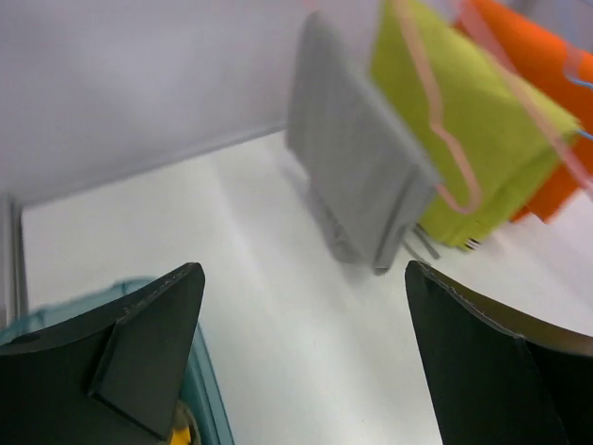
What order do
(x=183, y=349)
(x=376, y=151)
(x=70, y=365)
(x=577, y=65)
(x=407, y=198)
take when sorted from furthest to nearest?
1. (x=577, y=65)
2. (x=376, y=151)
3. (x=407, y=198)
4. (x=183, y=349)
5. (x=70, y=365)

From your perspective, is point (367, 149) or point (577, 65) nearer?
point (367, 149)

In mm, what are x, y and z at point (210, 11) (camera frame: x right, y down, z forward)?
(-134, -329, 572)

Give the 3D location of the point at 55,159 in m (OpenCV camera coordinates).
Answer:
(-0.414, -0.108, 0.629)

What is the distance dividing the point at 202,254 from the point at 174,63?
0.318 meters

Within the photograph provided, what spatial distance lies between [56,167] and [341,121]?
1.697ft

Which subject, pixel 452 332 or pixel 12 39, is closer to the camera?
pixel 452 332

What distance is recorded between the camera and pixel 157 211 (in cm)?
64.7

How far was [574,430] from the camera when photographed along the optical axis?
5.8 centimetres

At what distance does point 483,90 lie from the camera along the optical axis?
0.426 metres

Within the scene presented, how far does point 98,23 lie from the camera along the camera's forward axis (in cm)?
51.2

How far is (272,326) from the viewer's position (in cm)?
52.6

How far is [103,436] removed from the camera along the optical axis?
0.260ft

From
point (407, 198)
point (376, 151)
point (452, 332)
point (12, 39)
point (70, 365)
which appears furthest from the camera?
point (12, 39)

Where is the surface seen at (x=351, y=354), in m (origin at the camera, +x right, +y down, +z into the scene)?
(0.076, 0.182, 0.504)

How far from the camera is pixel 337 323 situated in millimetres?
530

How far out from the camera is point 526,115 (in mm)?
400

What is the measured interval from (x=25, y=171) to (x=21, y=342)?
688 mm

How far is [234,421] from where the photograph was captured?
1.484 ft

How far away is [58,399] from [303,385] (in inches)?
17.96

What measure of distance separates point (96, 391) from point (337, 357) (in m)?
0.462

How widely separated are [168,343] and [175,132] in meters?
0.655
